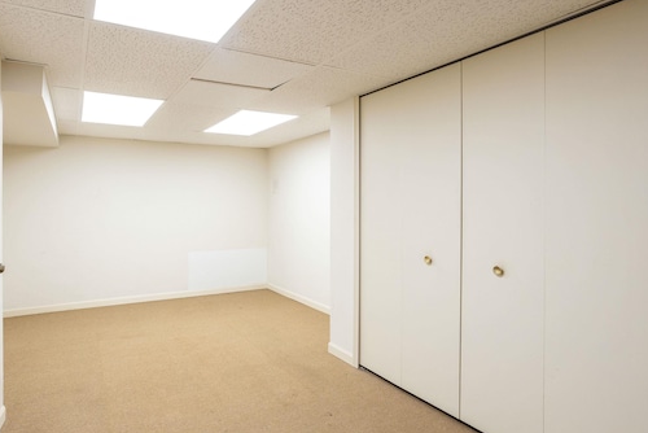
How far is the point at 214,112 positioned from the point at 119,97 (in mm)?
821

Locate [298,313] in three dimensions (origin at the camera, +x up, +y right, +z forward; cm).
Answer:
(-120, -33, 494)

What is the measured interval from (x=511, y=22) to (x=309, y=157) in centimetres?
345

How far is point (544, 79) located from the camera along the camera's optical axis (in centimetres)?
209

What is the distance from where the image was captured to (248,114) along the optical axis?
3.84 m

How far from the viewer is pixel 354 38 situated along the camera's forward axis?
208 centimetres

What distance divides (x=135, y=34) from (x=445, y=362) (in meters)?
2.66

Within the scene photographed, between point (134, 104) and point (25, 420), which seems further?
point (134, 104)

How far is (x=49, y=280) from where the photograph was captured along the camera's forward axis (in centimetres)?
467

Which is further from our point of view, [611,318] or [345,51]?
[345,51]

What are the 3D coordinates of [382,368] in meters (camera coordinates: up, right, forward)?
(-1.18, 0.44, 3.13)

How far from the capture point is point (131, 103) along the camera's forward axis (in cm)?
337

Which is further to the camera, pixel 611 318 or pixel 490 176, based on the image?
pixel 490 176

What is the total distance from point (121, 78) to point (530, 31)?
2.51m

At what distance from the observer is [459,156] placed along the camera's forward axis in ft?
8.22

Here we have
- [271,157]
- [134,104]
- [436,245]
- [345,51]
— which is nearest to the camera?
[345,51]

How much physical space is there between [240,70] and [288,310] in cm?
334

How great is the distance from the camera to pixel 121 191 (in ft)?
16.7

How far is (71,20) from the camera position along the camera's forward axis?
5.75ft

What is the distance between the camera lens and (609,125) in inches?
73.4

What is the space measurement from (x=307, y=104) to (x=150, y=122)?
1.79 metres

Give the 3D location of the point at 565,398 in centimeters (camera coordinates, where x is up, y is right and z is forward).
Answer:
(-88, 117, 205)

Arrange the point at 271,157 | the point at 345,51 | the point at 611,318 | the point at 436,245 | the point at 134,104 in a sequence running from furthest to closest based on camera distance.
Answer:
the point at 271,157
the point at 134,104
the point at 436,245
the point at 345,51
the point at 611,318
